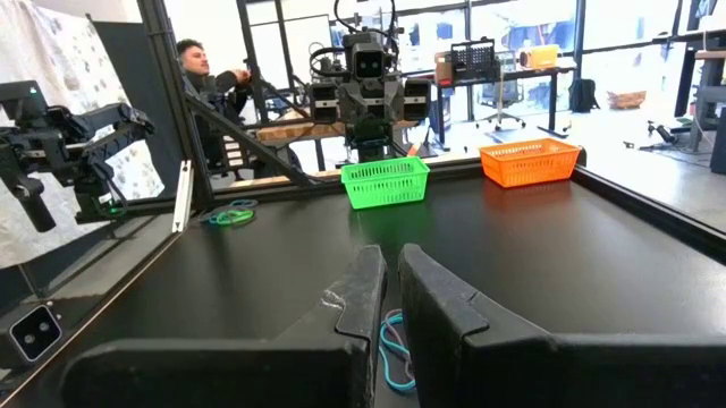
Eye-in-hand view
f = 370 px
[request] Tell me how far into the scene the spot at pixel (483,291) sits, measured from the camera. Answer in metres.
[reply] 0.372
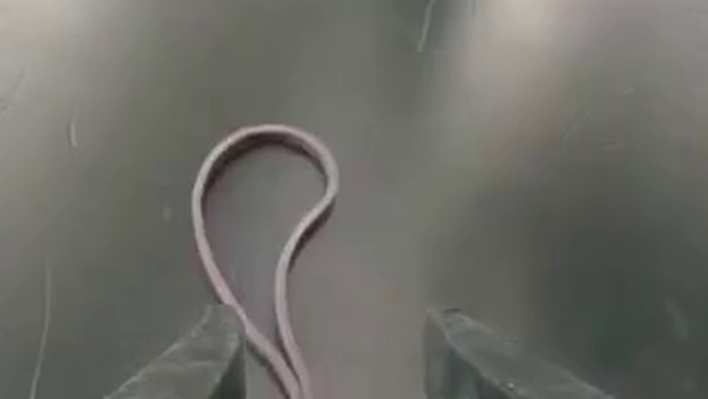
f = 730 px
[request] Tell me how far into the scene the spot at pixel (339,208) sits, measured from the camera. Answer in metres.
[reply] 0.156
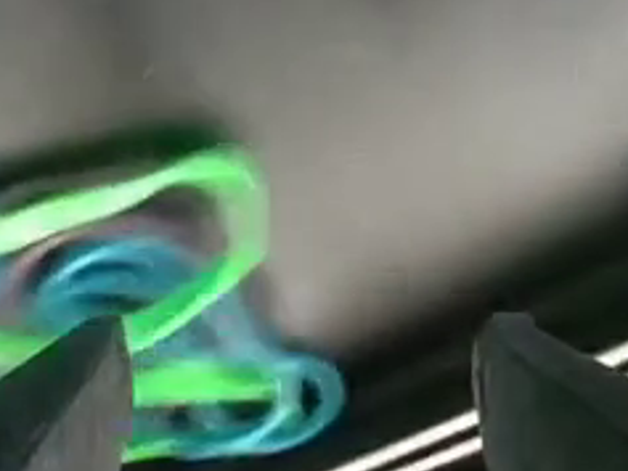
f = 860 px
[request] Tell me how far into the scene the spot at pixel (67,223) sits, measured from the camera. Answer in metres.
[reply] 0.134
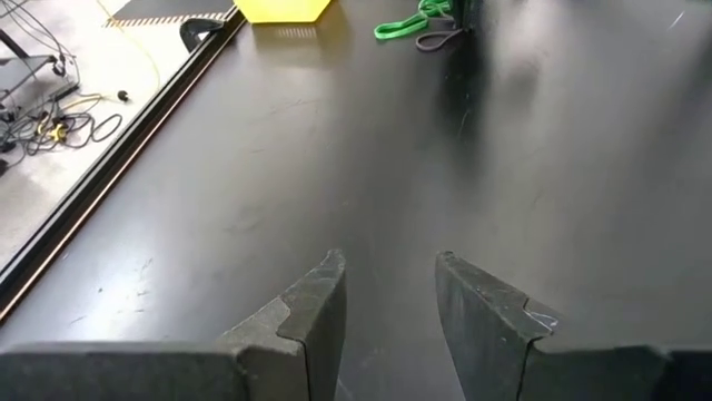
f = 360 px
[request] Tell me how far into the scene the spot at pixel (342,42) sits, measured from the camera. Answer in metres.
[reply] 0.506
